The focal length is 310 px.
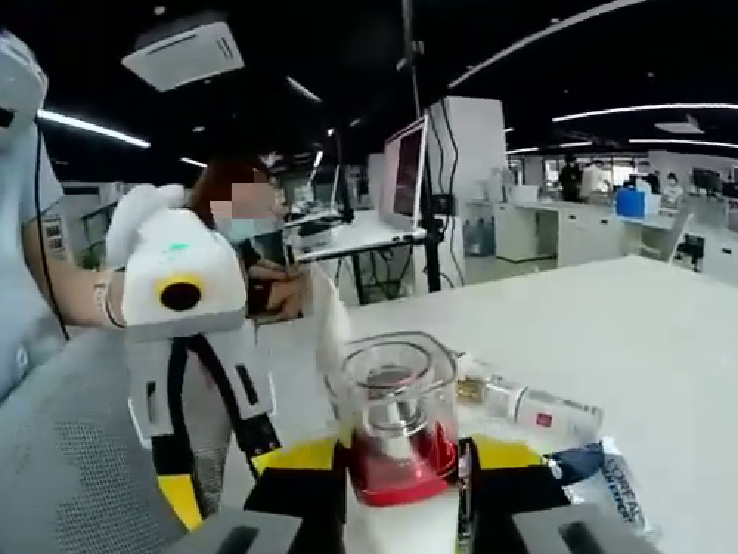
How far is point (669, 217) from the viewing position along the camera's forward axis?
176.9 centimetres

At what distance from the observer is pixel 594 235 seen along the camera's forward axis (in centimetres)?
215.9

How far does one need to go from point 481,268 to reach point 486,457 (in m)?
3.654

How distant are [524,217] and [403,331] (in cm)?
346.5

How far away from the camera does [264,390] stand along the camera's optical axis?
0.169 metres

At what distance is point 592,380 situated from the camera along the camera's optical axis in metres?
0.274

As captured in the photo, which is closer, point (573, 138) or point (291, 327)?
point (291, 327)

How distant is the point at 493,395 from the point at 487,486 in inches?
9.45

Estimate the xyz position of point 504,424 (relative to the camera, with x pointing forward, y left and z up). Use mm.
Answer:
(247, -124, -138)

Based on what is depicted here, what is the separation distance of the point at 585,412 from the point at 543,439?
0.145 feet

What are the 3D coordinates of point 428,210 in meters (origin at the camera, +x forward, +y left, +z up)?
(0.700, -0.135, 0.155)

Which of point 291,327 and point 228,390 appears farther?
point 291,327

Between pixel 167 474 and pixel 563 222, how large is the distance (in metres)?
3.141

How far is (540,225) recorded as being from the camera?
3317 millimetres

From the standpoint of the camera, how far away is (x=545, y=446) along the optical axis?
20.5 cm

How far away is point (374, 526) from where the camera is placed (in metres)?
0.168

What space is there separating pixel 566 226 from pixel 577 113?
290.2cm

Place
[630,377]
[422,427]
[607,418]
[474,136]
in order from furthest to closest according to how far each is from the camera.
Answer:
[474,136] → [630,377] → [607,418] → [422,427]

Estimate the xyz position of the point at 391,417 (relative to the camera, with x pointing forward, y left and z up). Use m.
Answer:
(0.092, -0.007, -0.045)

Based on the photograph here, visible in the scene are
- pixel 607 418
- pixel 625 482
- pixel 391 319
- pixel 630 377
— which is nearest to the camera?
pixel 625 482

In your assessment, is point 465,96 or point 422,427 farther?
point 465,96

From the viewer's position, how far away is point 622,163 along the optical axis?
3857 mm

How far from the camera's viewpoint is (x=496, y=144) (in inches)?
157.99
